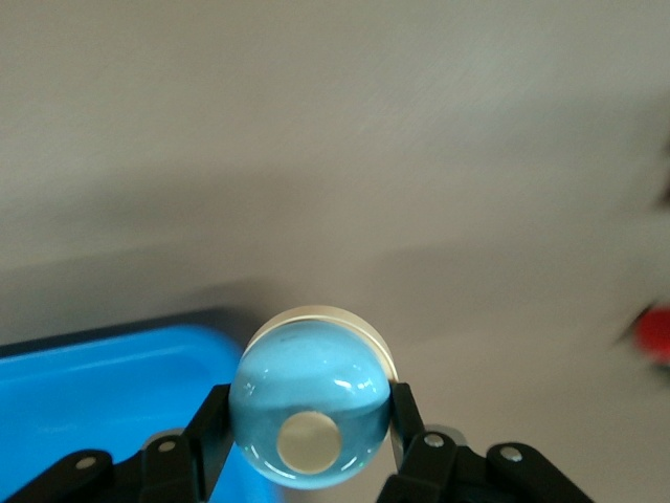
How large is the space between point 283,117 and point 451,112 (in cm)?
9.9

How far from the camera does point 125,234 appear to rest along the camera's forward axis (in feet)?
0.774

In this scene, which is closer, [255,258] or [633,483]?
[255,258]

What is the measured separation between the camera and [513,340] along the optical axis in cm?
28.0

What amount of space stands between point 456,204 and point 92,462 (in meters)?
0.219

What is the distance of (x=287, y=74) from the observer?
224mm

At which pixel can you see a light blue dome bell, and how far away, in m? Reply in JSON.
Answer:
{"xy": [311, 403], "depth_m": 0.123}

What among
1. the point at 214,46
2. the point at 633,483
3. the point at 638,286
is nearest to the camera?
the point at 214,46

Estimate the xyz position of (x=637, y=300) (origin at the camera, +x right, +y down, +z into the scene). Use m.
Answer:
(0.211, 0.033, 0.282)

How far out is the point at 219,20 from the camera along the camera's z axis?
0.214 meters

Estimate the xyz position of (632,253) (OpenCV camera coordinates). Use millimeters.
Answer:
(201, 0, 273)

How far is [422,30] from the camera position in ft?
0.740

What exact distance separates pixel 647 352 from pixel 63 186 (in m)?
0.382

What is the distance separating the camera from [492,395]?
28.9 centimetres

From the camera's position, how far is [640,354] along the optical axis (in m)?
0.293

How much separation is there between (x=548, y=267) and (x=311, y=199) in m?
0.164

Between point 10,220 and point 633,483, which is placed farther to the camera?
point 633,483

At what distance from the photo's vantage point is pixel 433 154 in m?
0.243
